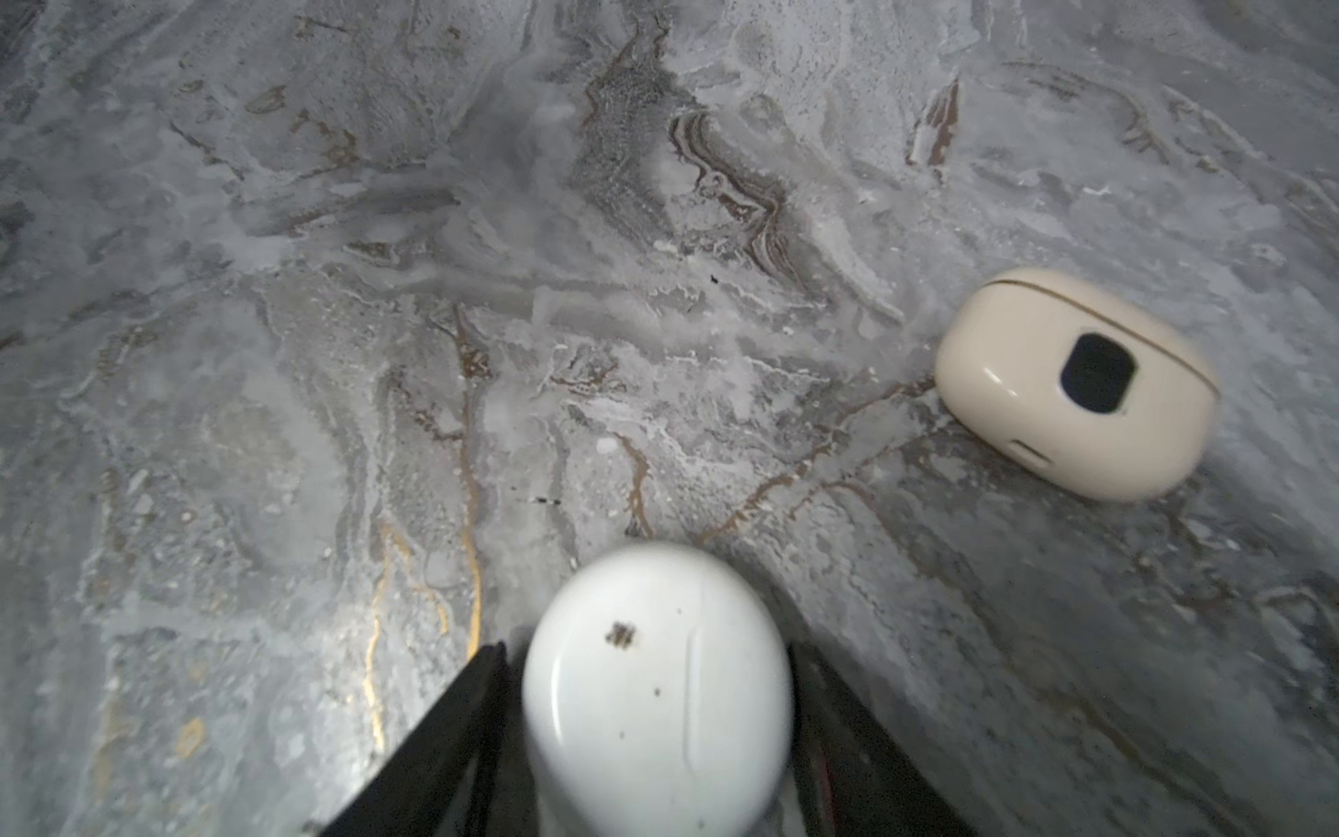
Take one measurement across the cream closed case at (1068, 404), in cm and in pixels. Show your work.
Actual span ≈ 4.3 cm
Endpoints: (1035, 472), (1121, 299)
Span in pixels = √((1121 − 1035)² + (472 − 299)²) = 193 px
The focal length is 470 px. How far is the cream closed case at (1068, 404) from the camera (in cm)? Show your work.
Depth = focal length × actual span / span in pixels = 470 × 4.3 / 193 = 10.5 cm
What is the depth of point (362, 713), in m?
0.096
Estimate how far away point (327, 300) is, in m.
0.139
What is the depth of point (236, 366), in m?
0.130
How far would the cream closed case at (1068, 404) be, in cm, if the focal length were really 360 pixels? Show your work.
Depth = focal length × actual span / span in pixels = 360 × 4.3 / 193 = 8.0 cm
